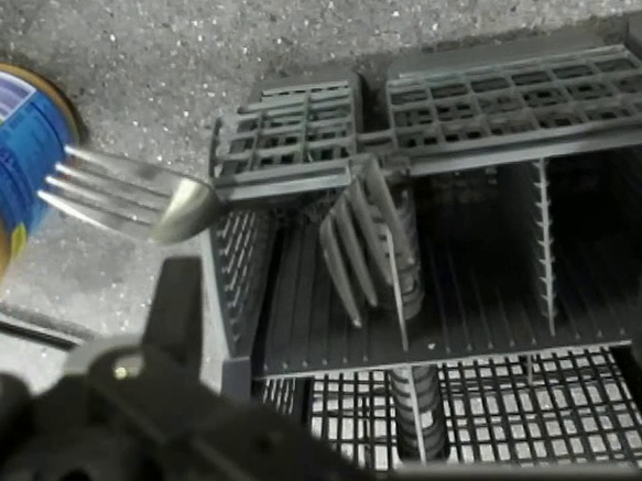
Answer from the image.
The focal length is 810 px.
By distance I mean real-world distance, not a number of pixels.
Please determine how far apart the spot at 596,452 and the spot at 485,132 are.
approx. 15.3 cm
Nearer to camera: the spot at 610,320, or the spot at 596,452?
the spot at 610,320
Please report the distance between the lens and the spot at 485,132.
approx. 25.5 cm
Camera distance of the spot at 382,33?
approx. 34.9 cm
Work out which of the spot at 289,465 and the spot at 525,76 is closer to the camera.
the spot at 289,465
